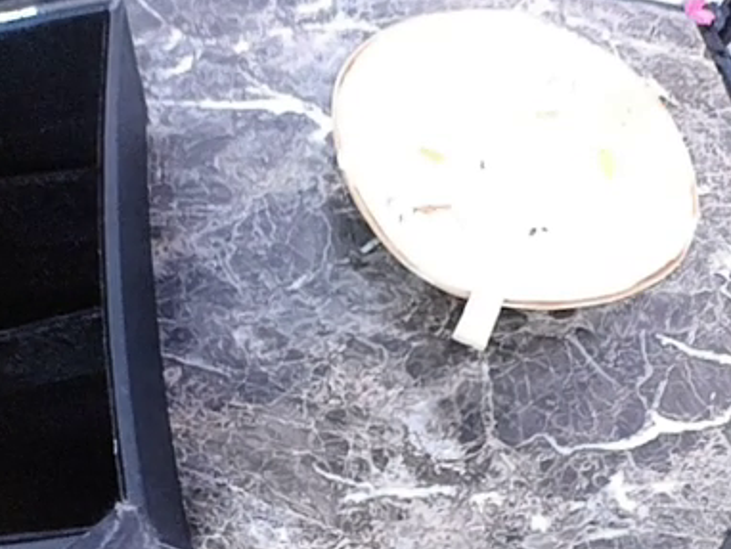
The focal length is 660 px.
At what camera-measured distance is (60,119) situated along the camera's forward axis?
307 mm

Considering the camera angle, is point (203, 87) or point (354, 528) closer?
point (354, 528)

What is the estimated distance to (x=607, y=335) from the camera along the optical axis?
344 mm

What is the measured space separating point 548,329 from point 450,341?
5.6 centimetres

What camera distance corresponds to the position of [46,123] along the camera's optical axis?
307 mm

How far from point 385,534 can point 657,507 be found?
0.446 ft

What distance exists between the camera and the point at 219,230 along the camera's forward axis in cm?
35.9

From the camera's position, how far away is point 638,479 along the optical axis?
29.4 cm

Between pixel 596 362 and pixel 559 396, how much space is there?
3.2 cm

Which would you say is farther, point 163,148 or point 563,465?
point 163,148

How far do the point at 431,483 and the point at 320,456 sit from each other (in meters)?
0.052

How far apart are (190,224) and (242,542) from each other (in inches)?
6.98

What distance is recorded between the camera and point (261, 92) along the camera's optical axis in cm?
41.6

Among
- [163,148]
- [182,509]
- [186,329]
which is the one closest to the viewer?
[182,509]

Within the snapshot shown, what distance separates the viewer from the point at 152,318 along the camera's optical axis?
0.291 metres

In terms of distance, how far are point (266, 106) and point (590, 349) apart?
24.8 cm

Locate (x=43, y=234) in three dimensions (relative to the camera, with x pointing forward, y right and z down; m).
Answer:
(0.302, -0.162, -0.022)

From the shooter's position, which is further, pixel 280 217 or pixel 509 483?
pixel 280 217

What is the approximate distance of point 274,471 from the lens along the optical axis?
28.2 cm

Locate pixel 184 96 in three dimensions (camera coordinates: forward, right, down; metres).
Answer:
(0.406, -0.118, -0.115)

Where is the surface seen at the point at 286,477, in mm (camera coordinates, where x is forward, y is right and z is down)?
(281, -36, 90)

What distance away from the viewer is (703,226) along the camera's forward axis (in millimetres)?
404

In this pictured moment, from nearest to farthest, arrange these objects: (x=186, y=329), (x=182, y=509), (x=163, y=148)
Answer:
1. (x=182, y=509)
2. (x=186, y=329)
3. (x=163, y=148)
